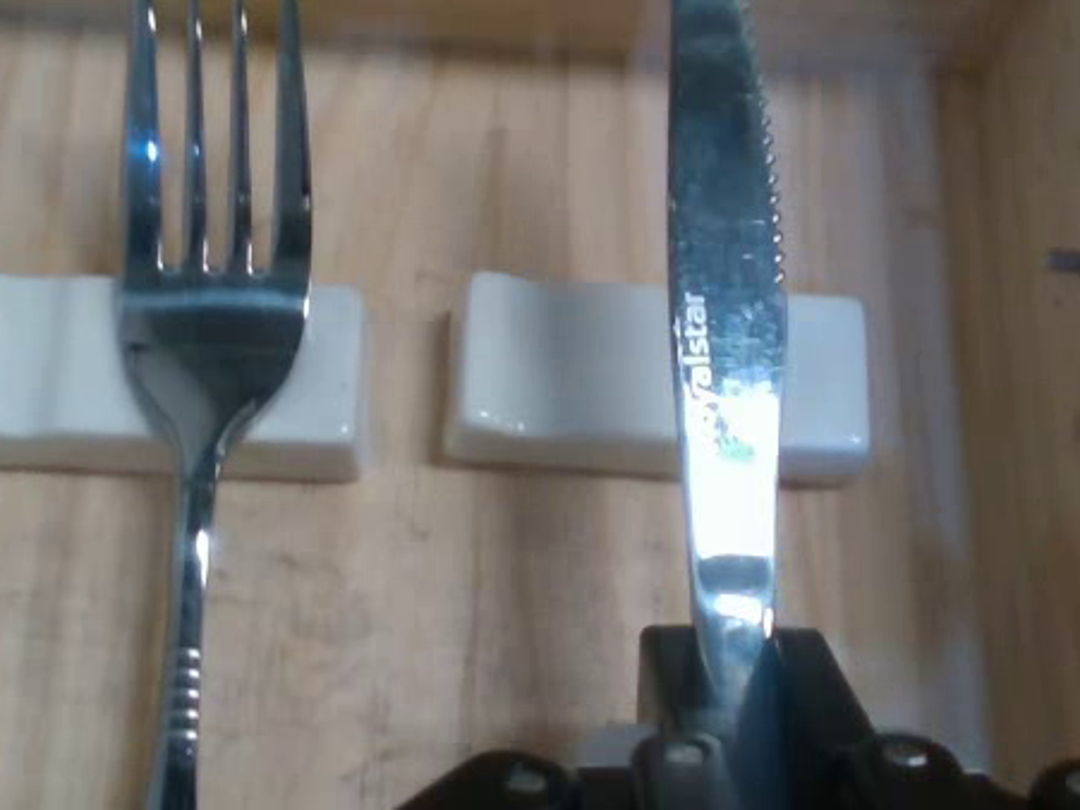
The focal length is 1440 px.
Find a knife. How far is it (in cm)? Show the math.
Position in the image: (719, 358)
Edge pixels: (672, 317), (785, 313)
Span in pixels = sqrt((785 - 672)**2 + (317 - 313)**2) = 113 px
Real span ~ 1.4 cm
Distance = focal length * real span / span in pixels = 1440 * 1.4 / 113 = 17.8 cm
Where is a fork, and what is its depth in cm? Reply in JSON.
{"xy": [204, 379], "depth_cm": 24.0}
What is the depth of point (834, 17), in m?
0.285
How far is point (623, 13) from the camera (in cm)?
28.4
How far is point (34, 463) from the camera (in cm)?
25.2
